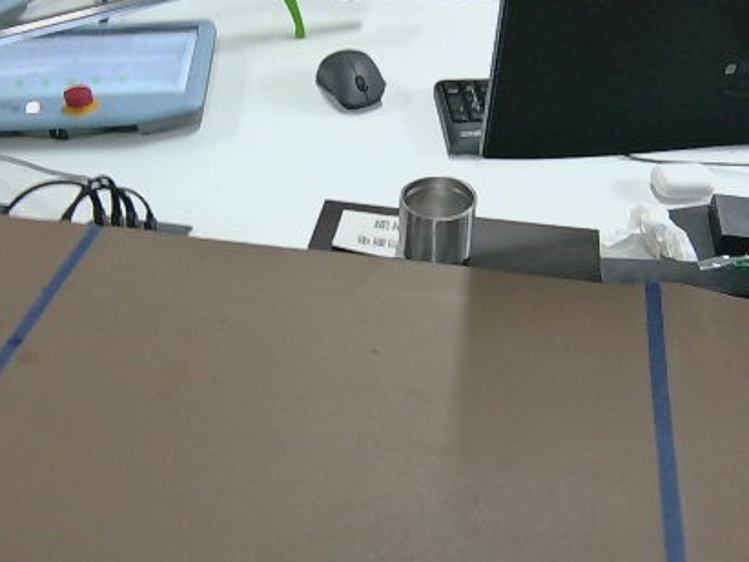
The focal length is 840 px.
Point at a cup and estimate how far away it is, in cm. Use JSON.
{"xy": [440, 203], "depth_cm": 62.2}
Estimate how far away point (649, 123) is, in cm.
62.6
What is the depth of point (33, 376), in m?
0.504
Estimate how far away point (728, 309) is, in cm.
55.8
